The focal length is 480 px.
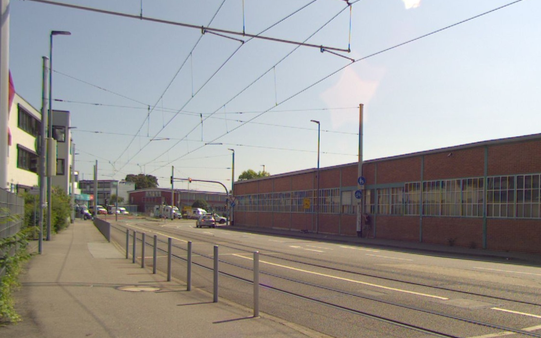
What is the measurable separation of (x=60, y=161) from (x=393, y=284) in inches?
2010

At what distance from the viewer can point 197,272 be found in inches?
456

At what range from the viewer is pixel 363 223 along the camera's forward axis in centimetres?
3296

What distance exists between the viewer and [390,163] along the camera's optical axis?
31055mm

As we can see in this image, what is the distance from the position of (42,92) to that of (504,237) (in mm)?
25061

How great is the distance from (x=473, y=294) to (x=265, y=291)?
12.7 feet

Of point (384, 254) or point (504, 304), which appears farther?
point (384, 254)

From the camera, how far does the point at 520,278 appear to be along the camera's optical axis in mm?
10708

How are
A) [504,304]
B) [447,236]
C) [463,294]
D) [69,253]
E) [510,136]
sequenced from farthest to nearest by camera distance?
[447,236]
[510,136]
[69,253]
[463,294]
[504,304]

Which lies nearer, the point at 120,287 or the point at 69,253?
the point at 120,287

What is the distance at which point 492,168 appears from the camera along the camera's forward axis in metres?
23.0

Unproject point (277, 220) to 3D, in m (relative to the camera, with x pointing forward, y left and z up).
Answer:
(49.34, -0.76, -5.18)

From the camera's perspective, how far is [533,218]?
818 inches

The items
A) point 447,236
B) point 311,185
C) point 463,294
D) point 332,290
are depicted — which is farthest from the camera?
point 311,185

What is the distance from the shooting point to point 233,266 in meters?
13.0

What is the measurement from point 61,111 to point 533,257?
4964 cm

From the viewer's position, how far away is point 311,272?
11398 mm

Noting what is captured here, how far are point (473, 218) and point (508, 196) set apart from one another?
6.65ft

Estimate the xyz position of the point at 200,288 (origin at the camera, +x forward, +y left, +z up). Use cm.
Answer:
(928, 135, -225)

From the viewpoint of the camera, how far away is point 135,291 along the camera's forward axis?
825 cm

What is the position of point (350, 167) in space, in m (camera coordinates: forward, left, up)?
(35.81, -6.08, 0.08)

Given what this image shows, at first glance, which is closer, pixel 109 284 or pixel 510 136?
pixel 109 284

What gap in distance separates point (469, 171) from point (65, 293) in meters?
21.6
